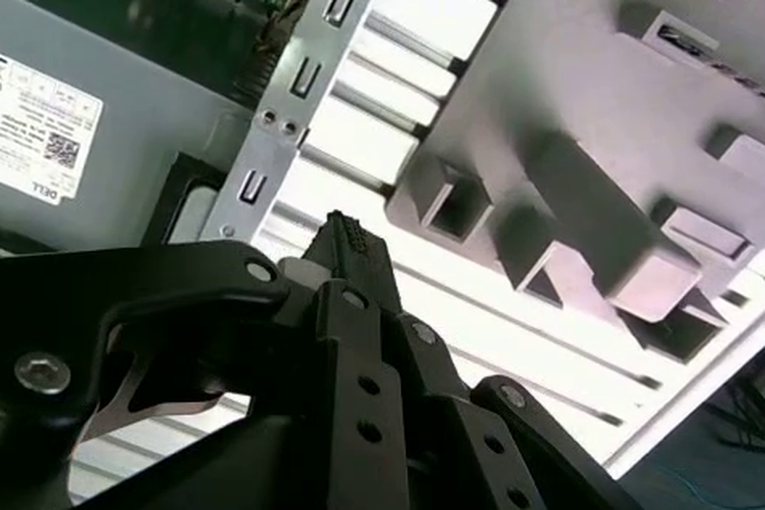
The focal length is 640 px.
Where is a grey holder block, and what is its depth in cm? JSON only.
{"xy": [645, 274], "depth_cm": 23.9}
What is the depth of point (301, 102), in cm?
18.5
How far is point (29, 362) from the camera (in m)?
0.077
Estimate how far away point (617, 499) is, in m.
0.102
